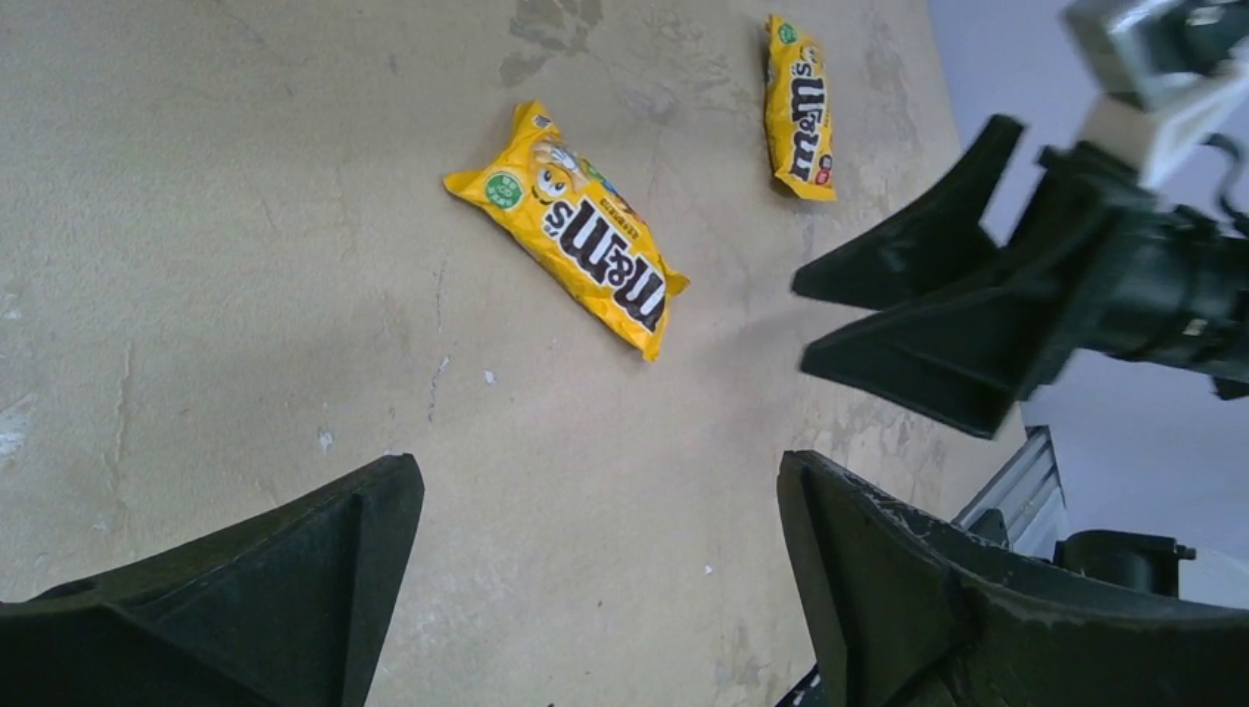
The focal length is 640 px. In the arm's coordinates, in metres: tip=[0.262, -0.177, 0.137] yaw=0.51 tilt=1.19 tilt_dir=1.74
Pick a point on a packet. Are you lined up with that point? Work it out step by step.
Packet: pixel (539, 190)
Spot straight below the gripper: (400, 482)
Error right in the image ≈ 0.040 m
Error up in the image ≈ 0.125 m
Image right, in the arm's axes = (cos(yaw), sin(yaw)) = (cos(0.51), sin(0.51)) = (0.873, 0.488)
Image up, in the arm's axes = (-sin(yaw), cos(yaw)) = (-0.488, 0.873)
Move = error right × image right + error up × image up = 0.040 × (0.873, 0.488) + 0.125 × (-0.488, 0.873) = (-0.026, 0.129) m
Goal = tip + move = (0.262, -0.177) + (-0.026, 0.129) = (0.236, -0.048) m
Distance to move = √((-0.026)² + 0.129²) = 0.132 m
Lined up (within 0.02 m)? 0.132 ≥ 0.02, so no
